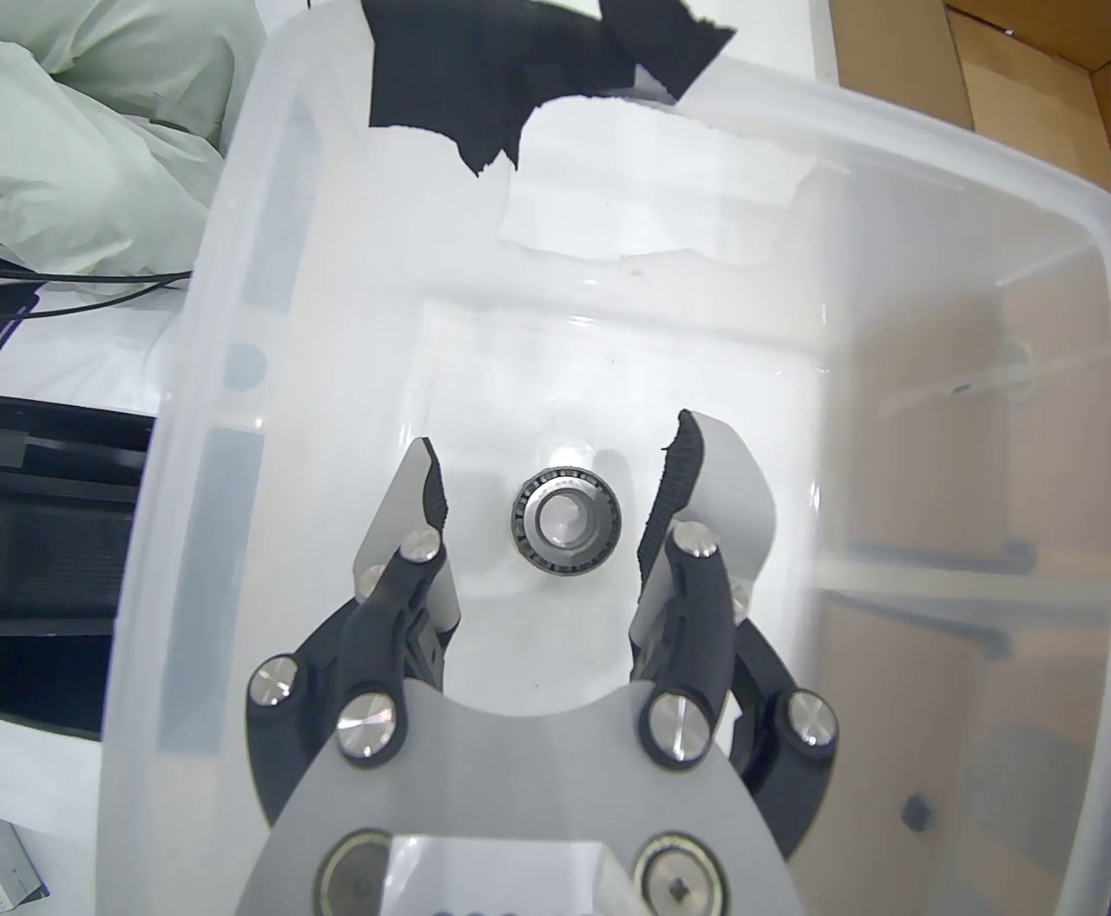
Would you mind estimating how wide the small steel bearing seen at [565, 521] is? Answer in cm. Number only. 3.7
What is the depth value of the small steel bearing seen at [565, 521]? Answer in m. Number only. 0.152
